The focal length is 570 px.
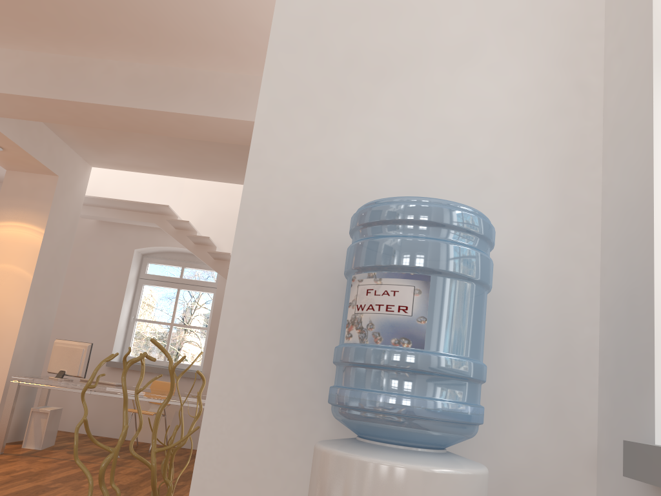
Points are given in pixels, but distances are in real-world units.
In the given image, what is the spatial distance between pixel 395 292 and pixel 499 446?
0.65 meters

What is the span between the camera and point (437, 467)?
119cm

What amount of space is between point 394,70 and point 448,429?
3.90 feet

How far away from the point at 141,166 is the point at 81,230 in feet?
6.62

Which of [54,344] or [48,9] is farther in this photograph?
[54,344]

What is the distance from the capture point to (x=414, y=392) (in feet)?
4.06

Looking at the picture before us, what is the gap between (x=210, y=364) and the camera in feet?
26.2

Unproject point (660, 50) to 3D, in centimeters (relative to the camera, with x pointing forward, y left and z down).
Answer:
(157, -90, -54)

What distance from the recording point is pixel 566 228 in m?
1.77

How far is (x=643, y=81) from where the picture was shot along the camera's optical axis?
1603mm

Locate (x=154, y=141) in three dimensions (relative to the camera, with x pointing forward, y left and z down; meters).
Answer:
(6.28, 1.93, -1.17)

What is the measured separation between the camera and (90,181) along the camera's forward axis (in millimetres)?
8669

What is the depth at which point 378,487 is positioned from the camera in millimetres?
1173

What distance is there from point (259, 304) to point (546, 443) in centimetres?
91

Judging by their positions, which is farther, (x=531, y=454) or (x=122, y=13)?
(x=122, y=13)

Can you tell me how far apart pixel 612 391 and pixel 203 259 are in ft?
21.6

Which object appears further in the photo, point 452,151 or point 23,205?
point 23,205

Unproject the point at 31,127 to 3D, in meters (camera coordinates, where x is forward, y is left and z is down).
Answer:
(5.99, 3.13, -1.26)

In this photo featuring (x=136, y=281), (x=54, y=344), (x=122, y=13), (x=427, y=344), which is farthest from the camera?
(x=136, y=281)

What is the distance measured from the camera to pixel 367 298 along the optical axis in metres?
1.34

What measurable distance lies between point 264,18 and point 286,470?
125 inches

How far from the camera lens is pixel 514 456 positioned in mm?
1609

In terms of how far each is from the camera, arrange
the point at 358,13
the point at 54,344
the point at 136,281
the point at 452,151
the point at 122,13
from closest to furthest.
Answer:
the point at 452,151
the point at 358,13
the point at 122,13
the point at 54,344
the point at 136,281
